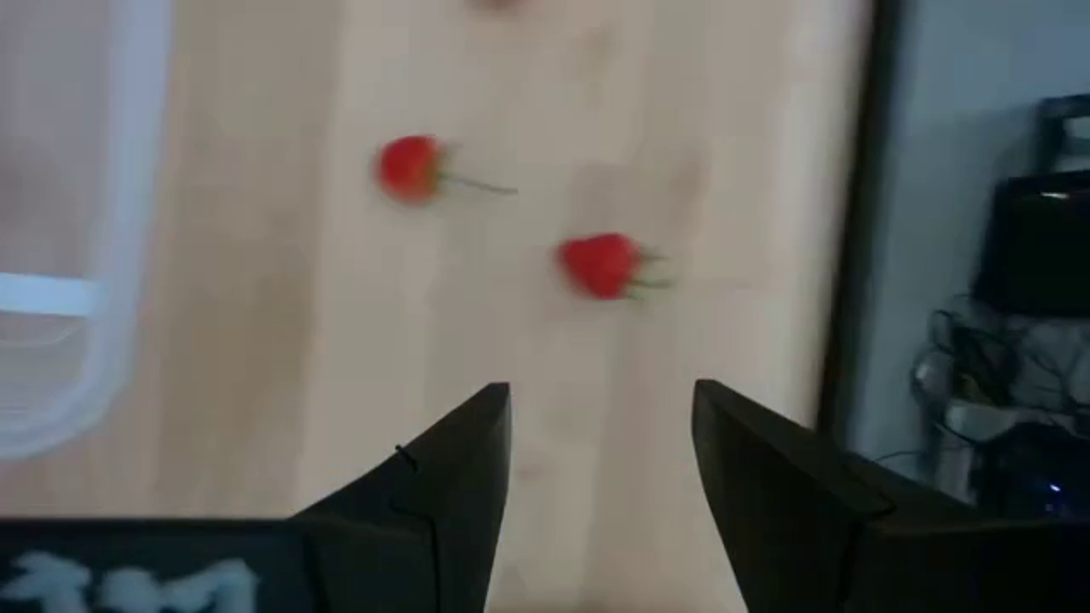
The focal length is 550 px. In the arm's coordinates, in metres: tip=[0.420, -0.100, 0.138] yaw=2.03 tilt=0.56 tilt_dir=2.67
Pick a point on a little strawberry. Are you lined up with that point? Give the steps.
Little strawberry: pixel (603, 257)
Where the gripper would land: (422, 342)
Error right in the picture ~ 0.075 m
Error up in the picture ~ 0.037 m
Picture right, in the arm's axes = (cos(yaw), sin(yaw)) = (cos(2.03), sin(2.03)) = (-0.443, 0.896)
Picture up, in the arm's axes = (-sin(yaw), cos(yaw)) = (-0.896, -0.443)
Move = error right * picture right + error up * picture up = 0.075 * (-0.443, 0.896) + 0.037 * (-0.896, -0.443) = (-0.066, 0.051) m
Goal = tip + move = (0.420, -0.100) + (-0.066, 0.051) = (0.354, -0.049) m
Length of the move = sqrt((-0.066)**2 + 0.051**2) = 0.083 m
Lined up (within 0.02 m)? 0.083 >= 0.02, so no
